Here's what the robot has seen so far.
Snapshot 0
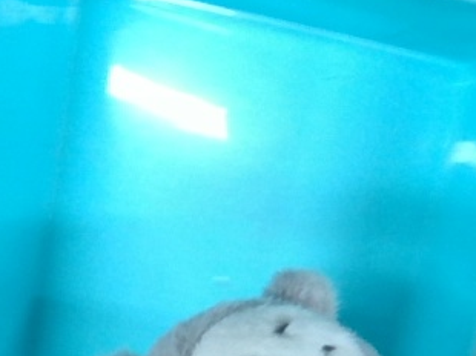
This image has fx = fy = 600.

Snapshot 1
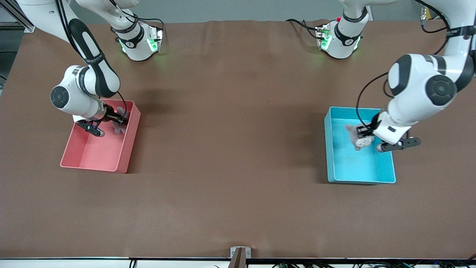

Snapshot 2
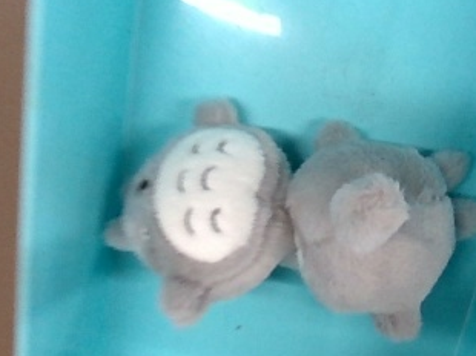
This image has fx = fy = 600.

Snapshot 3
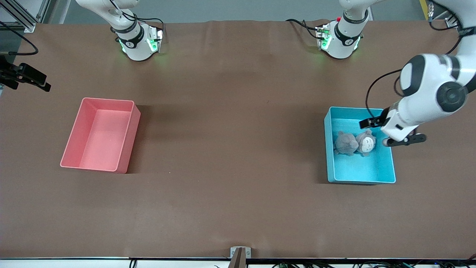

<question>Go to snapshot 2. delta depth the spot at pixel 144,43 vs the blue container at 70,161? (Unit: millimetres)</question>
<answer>49 millimetres</answer>
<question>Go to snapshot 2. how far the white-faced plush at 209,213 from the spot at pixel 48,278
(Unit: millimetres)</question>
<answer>86 millimetres</answer>
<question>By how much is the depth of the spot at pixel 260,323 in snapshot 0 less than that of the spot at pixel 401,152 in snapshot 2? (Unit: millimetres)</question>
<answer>145 millimetres</answer>
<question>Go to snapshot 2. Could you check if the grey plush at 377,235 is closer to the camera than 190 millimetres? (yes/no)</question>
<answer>no</answer>
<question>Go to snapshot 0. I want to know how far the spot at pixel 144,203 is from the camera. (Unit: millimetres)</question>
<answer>347 millimetres</answer>
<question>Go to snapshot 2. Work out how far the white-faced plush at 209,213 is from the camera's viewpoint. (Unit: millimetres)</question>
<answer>277 millimetres</answer>
